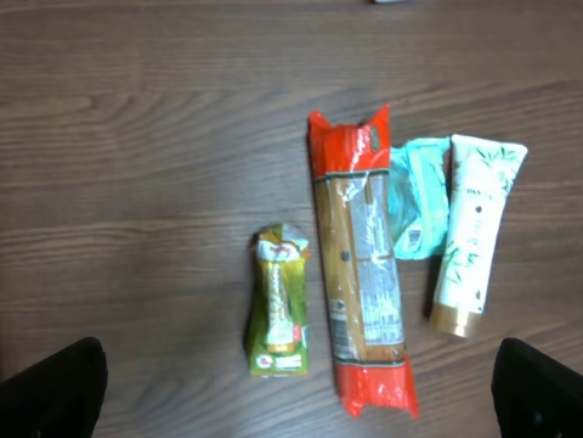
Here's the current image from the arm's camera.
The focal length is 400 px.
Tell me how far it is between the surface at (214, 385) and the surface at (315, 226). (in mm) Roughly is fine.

My estimate is 189 mm.

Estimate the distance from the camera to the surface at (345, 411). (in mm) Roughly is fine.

Its depth is about 415 mm.

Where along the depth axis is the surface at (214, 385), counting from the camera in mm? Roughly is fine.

Somewhere near 394 mm.

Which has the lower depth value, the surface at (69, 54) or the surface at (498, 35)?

The surface at (69, 54).

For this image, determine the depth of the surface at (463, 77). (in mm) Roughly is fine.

The depth is 442 mm.

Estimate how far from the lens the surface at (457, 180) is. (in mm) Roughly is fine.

The surface at (457, 180) sits about 414 mm away.

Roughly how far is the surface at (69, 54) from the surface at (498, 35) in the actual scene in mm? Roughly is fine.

Approximately 460 mm.

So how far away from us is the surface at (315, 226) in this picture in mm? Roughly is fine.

Close to 412 mm.

